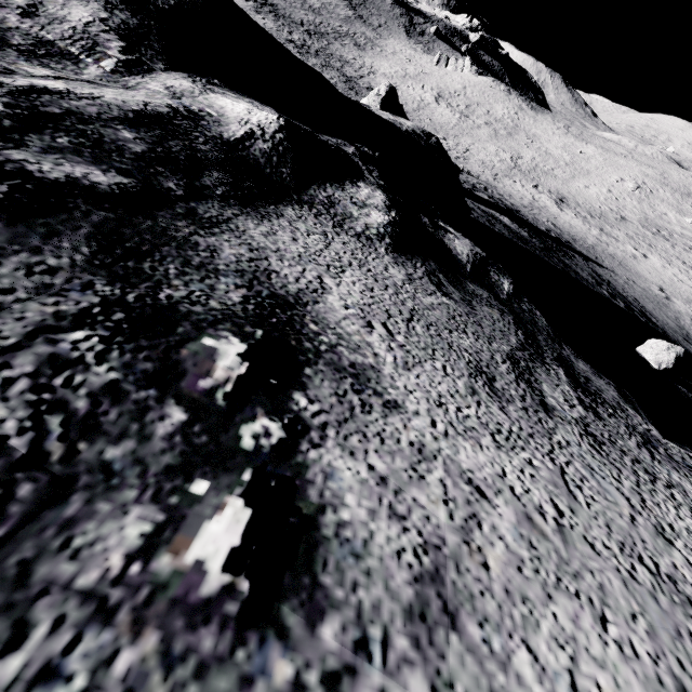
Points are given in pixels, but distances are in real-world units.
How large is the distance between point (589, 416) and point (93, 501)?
233 centimetres

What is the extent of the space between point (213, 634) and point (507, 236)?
14.0 meters

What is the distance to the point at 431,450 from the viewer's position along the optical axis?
1292mm

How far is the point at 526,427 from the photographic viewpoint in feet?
5.41

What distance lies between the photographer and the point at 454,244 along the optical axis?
339 centimetres

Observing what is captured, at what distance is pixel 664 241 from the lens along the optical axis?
32906 millimetres

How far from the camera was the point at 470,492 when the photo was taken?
121 centimetres

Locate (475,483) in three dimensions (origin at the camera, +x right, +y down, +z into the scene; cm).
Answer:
(47, 50, 125)

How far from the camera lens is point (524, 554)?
3.61 feet

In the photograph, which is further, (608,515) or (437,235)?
(437,235)

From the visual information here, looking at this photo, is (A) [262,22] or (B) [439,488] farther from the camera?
(A) [262,22]

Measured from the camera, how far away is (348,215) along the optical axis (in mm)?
2695

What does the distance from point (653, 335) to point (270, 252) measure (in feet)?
48.7

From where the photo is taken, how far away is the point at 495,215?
16.6m

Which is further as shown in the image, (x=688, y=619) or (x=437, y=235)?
(x=437, y=235)

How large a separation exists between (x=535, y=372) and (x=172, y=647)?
219 cm

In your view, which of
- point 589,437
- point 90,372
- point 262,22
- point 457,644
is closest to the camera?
point 457,644

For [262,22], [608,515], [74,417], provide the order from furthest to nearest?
[262,22] > [608,515] > [74,417]

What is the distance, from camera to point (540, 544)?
45.3 inches

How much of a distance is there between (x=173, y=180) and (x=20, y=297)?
3.78ft

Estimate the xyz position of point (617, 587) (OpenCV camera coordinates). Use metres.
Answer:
(0.89, 0.79, 1.13)

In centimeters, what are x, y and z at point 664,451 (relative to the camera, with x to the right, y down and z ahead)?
(191, 63, 208)

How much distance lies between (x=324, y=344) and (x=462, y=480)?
0.75 metres
